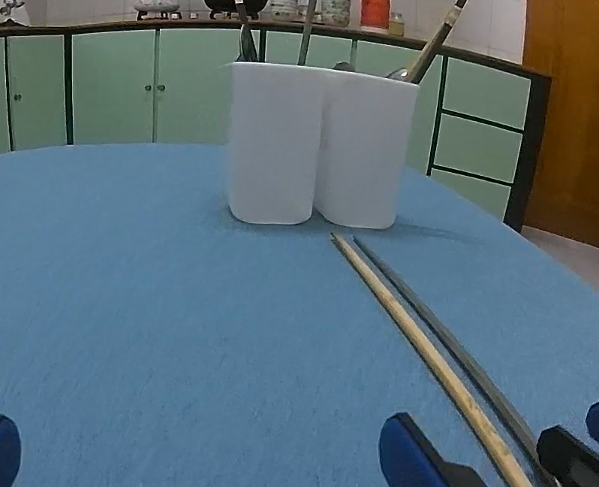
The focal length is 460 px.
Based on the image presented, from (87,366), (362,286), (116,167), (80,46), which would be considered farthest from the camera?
(80,46)

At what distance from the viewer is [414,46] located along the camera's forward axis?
1.671 meters

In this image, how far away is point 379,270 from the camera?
30.2 cm

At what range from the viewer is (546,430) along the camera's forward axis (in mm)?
148

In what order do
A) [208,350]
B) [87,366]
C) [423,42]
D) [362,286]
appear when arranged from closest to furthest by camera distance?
[87,366] → [208,350] → [362,286] → [423,42]

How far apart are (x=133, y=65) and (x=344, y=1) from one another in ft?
3.113

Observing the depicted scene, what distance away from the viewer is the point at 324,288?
269 millimetres

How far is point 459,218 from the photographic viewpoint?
446 millimetres

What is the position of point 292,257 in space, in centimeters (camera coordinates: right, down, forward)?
(-0.5, 0.9, 30.3)

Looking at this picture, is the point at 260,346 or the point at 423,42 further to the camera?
the point at 423,42

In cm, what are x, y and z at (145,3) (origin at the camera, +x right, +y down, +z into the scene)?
(-66.5, -116.7, 190.7)

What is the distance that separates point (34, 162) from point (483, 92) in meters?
1.685

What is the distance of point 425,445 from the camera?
95 mm

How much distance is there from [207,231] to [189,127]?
172.6 cm

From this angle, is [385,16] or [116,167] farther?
[385,16]

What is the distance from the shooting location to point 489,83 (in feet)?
5.450

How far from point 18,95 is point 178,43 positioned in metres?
0.706

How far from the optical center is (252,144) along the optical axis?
332mm

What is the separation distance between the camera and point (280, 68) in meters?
0.312

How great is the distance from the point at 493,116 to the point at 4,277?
1.849 metres

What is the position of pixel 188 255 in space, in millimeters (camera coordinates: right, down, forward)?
(-70, 7, 286)

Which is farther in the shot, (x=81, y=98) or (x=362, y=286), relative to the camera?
(x=81, y=98)

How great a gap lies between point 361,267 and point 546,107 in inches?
70.58
